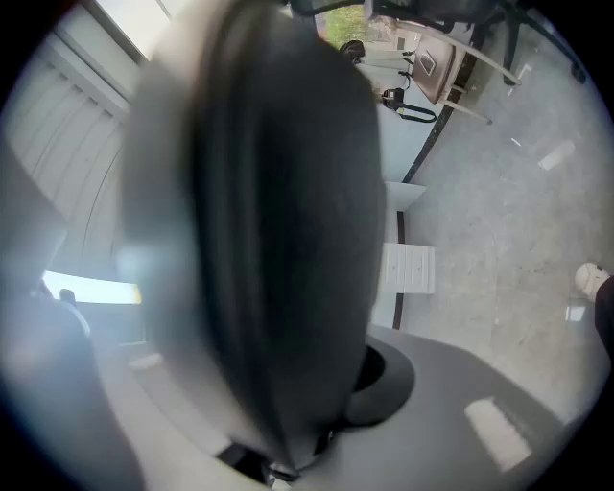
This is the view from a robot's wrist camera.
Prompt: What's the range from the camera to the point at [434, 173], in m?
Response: ~1.02 m

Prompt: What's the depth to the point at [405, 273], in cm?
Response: ~101 cm

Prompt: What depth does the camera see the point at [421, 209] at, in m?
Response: ~1.26 m

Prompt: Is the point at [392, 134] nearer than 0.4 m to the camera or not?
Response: No

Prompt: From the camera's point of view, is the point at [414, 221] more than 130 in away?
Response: No

